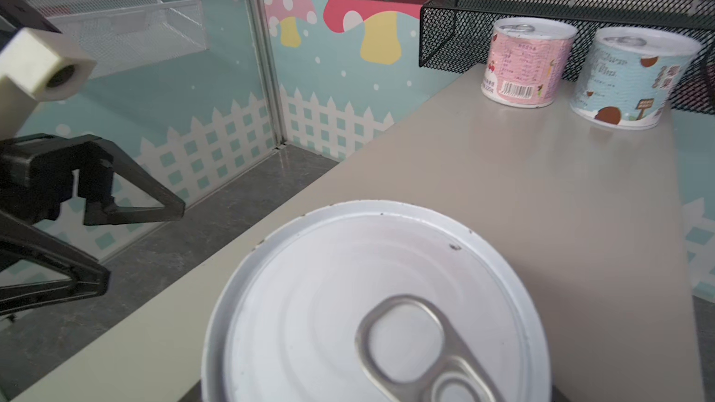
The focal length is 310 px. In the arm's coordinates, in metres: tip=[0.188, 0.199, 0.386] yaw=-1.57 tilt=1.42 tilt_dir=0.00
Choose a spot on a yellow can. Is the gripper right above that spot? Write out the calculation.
Yellow can: pixel (370, 335)
Spot straight below the gripper: (370, 370)
Offset right in the picture ≈ 0.000 m
Offset up in the picture ≈ -0.010 m (as if seen from straight overhead; perspective puts the point's pixel above the landing spot)
Picture right, in the arm's axes = (cos(yaw), sin(yaw)) = (cos(-1.57), sin(-1.57)) = (0.001, -1.000)
Picture up, in the arm's axes = (-sin(yaw), cos(yaw)) = (1.000, 0.001)
Move = offset right × picture right + offset up × picture up = 0.000 × (0.001, -1.000) + (-0.010) × (1.000, 0.001) = (-0.010, 0.000) m
New position = tip + move = (0.188, 0.199) + (-0.010, 0.000) = (0.178, 0.199) m
Length of the move = √((-0.010)² + 0.000²) = 0.010 m
Lined up (within 0.02 m)? 0.010 < 0.02, so yes
